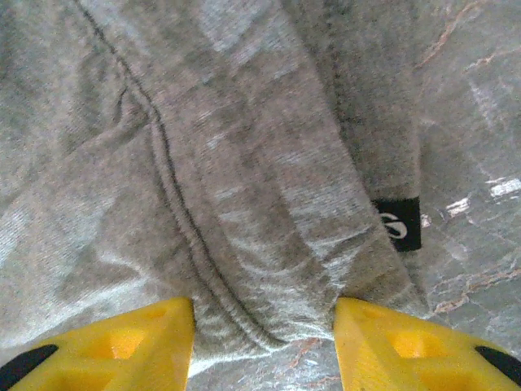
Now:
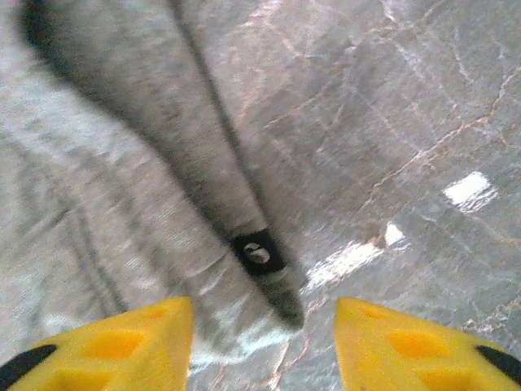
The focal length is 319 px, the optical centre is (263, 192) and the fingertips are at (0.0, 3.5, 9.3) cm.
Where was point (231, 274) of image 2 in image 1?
[377, 247]
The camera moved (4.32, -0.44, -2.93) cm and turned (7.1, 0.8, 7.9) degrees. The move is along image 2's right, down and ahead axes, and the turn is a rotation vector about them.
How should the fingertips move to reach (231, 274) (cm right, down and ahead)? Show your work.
Same point in image 1: (377, 247)
Lens distortion: small
Corrected for the turn = (377, 247) rotated by (-7.1, -0.8, -7.9) degrees = (384, 272)
Disparity in x = 384 - 231 = 153 px
Pixels from centre = 384 - 263 = 121 px
Depth = (focal length · move right - pixels from centre · move ahead) / disparity = (319 · 4.32 - 121 · (-2.93)) / 153 = (1378.08 - (-354.53)) / 153 = 1732.61 / 153 = 11.3 cm
Right of the camera = (x - centre x) · depth / focal length = (231 - 263) · 11.3 / 319 = -1.1 cm
Down from the camera = (y - centre y) · depth / focal length = (274 - 192) · 11.3 / 319 = 2.9 cm
From the fingertips = (right, down, depth) - fingertips = (-1.1, 2.9, 11.3) - (0.0, 3.5, 9.3) = (-1.1, -0.6, 2.0) cm
Between the fingers? no
